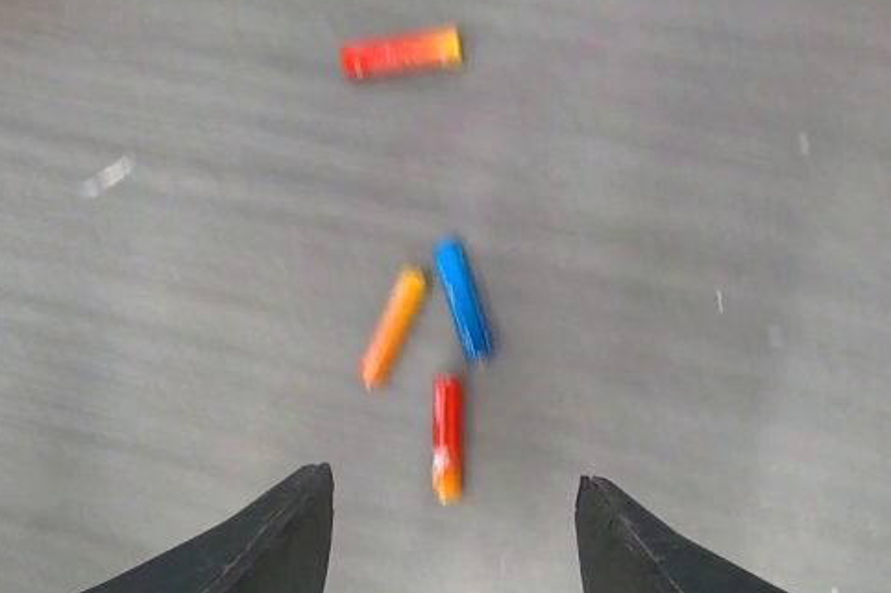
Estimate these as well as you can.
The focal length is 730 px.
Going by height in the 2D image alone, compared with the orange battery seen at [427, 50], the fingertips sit lower.
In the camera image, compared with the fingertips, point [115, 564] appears lower.
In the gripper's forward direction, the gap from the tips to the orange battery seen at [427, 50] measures 6.7 in.
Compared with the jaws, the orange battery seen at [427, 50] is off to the left.
